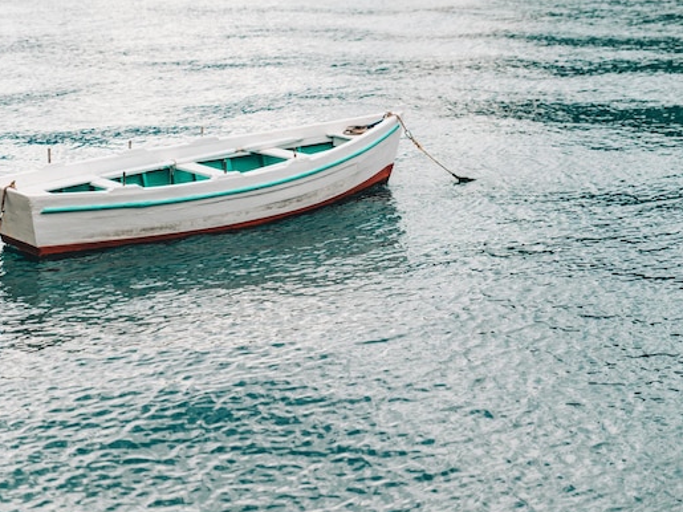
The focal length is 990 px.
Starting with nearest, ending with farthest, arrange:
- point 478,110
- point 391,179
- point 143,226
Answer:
point 143,226, point 391,179, point 478,110

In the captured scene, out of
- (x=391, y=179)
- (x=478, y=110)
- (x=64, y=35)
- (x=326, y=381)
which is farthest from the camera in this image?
(x=64, y=35)

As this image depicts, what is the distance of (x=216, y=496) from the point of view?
12.8 meters

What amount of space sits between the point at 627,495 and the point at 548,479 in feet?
3.33

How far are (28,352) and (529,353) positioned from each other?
27.9ft

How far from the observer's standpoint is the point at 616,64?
42.9m

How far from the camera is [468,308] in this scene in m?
18.7

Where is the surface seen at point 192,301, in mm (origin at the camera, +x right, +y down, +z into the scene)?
(-2816, 868, 18731)

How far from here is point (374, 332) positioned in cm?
1749

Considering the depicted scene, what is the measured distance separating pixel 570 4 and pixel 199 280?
51.3m

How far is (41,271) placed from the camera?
791 inches

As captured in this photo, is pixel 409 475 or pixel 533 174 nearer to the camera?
pixel 409 475

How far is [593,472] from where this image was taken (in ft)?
43.9

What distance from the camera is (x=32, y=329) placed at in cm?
1761

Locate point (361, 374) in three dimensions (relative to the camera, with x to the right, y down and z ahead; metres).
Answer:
(0.32, 1.92, 16.02)

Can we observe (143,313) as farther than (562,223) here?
No

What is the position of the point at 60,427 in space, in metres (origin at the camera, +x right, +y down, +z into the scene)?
(-4.10, 2.51, 14.36)

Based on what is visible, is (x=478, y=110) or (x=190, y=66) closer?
(x=478, y=110)

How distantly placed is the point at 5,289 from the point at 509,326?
9.74 metres

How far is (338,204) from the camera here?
24.6 metres

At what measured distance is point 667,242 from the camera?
2179 centimetres

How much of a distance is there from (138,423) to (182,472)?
1581 mm

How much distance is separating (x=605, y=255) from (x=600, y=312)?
2986 millimetres
